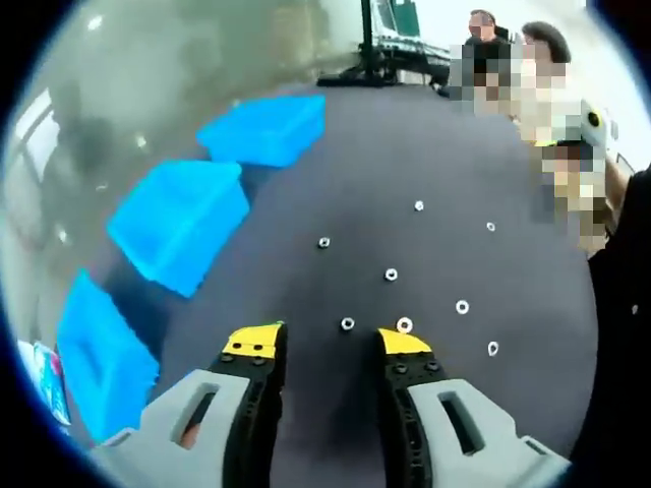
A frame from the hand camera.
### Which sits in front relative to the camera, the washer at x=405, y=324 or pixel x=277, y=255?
the washer at x=405, y=324

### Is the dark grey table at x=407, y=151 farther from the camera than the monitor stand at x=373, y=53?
no

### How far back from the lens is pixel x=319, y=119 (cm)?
approximately 27.7 cm

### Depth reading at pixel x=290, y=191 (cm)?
approximately 21.6 cm

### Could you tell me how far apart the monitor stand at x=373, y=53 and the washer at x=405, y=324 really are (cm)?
approximately 61.7 cm

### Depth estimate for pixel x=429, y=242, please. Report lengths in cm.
approximately 16.3 cm

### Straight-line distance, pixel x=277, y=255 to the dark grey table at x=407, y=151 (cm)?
approximately 20.1 cm

